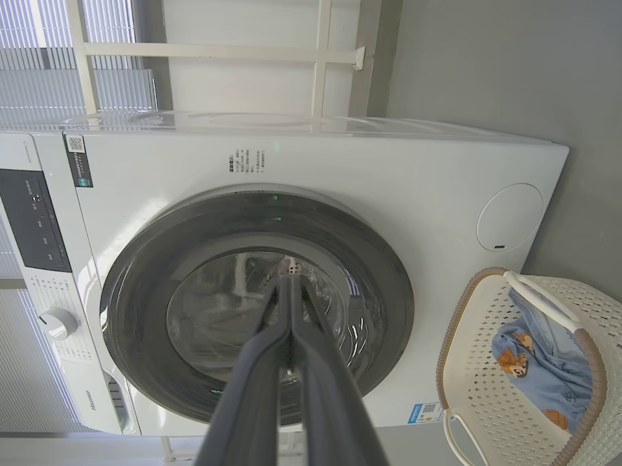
### Checking: how far is pixel 92,207 from my camera right now?
(A) 199 mm (B) 389 mm (C) 759 mm
B

### Which of pixel 363,325 and pixel 468,48 is at the greater distance from the camera?
(A) pixel 468,48 (B) pixel 363,325
A

### What's the camera's distance to pixel 426,100?
(A) 851 mm (B) 3232 mm (C) 1659 mm (D) 6296 mm
A

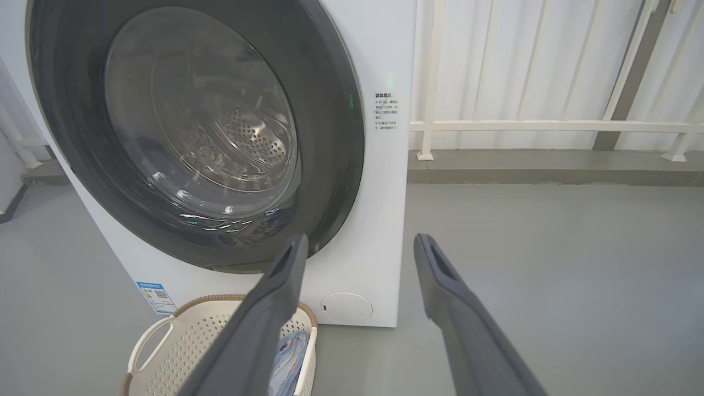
### Checking: how far is the white railing near 550,126 from my camera right now?
(A) 572 mm (B) 1098 mm
B

### Which of pixel 582,281 and the door near 340,138 is at the greater distance from the camera?
(A) pixel 582,281 (B) the door near 340,138
A

### What's the camera's distance to pixel 635,122?
(A) 545 mm (B) 992 mm
B

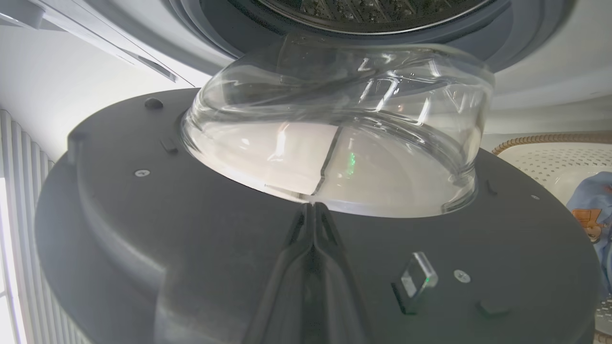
### Checking: how far is pixel 288,16 from my camera right now?
(A) 336 mm (B) 215 mm
A

### Which of pixel 462,39 and pixel 438,27 is at the greater distance from the camera?
(A) pixel 438,27 (B) pixel 462,39
A

### What's the camera's distance to pixel 473,21?
(A) 183 mm (B) 271 mm
B

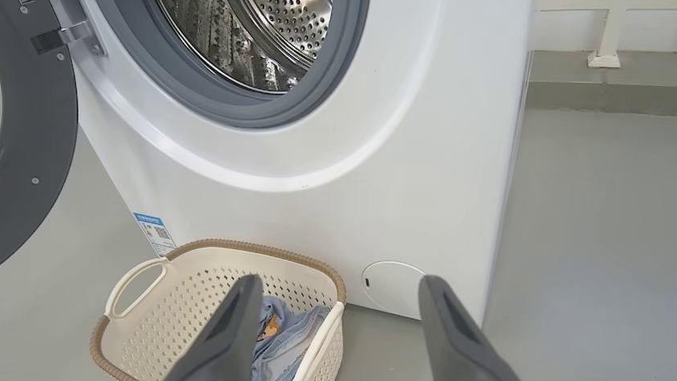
### Checking: how far is pixel 626,263 from my camera right now?
(A) 583 mm (B) 277 mm (C) 845 mm (D) 402 mm
A

### Which of pixel 215,186 and pixel 257,41 is at the greater distance from the camera?
(A) pixel 215,186 (B) pixel 257,41
B

### What's the camera's distance to pixel 308,151?
(A) 449 mm (B) 819 mm
A

